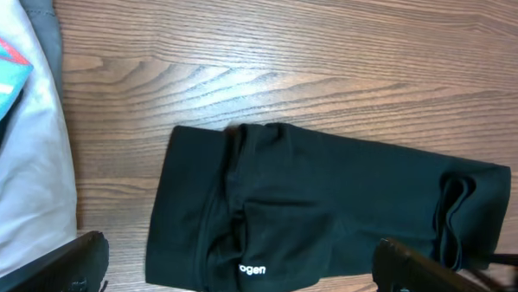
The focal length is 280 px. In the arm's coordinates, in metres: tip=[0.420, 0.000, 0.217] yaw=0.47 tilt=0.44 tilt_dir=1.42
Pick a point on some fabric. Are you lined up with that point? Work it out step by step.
Fabric: pixel (284, 196)
Spot straight below the gripper: (188, 157)
Error right in the image ≈ 0.112 m
Error up in the image ≈ -0.048 m
Image right, in the arm's axes = (cos(yaw), sin(yaw)) = (cos(0.47), sin(0.47)) = (0.892, 0.453)
Image up, in the arm's axes = (-sin(yaw), cos(yaw)) = (-0.453, 0.892)
Move = error right × image right + error up × image up = 0.112 × (0.892, 0.453) + (-0.048) × (-0.453, 0.892) = (0.122, 0.008) m
New position = tip + move = (0.420, 0.000) + (0.122, 0.008) = (0.542, 0.008) m
Distance to move = √(0.122² + 0.008²) = 0.122 m
Lined up (within 0.02 m)? 0.122 ≥ 0.02, so no
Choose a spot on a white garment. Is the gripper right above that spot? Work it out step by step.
White garment: pixel (21, 211)
Spot straight below the gripper: (188, 157)
Error right in the image ≈ -0.138 m
Error up in the image ≈ -0.032 m
Image right, in the arm's axes = (cos(yaw), sin(yaw)) = (cos(0.47), sin(0.47)) = (0.892, 0.453)
Image up, in the arm's axes = (-sin(yaw), cos(yaw)) = (-0.453, 0.892)
Move = error right × image right + error up × image up = -0.138 × (0.892, 0.453) + (-0.032) × (-0.453, 0.892) = (-0.109, -0.091) m
New position = tip + move = (0.420, 0.000) + (-0.109, -0.091) = (0.311, -0.091) m
Distance to move = √((-0.109)² + (-0.091)²) = 0.142 m
Lined up (within 0.02 m)? 0.142 ≥ 0.02, so no
